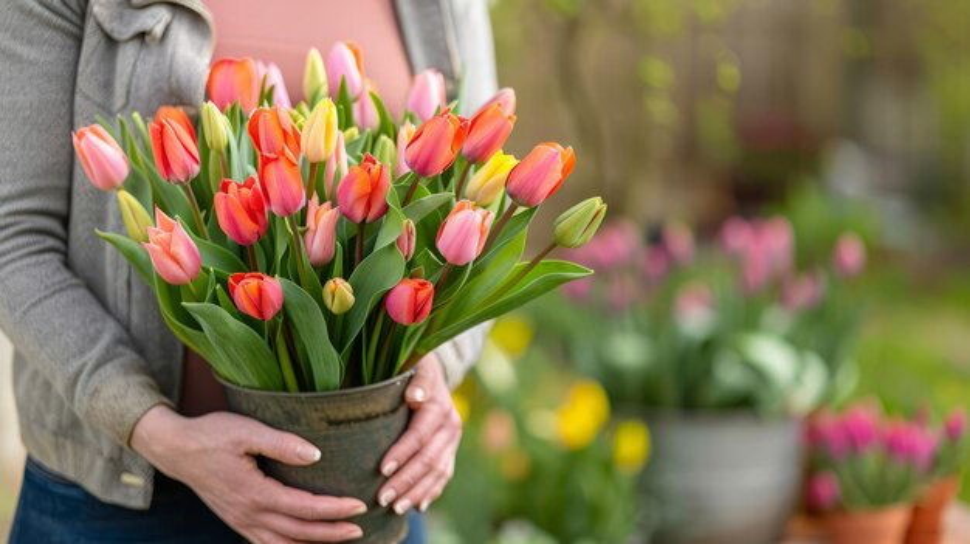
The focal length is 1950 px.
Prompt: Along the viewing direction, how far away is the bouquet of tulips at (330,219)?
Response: 1.45 m

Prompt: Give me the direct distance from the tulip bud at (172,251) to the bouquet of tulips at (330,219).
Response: 0.12 m

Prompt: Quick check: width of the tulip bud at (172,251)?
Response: 0.03 m

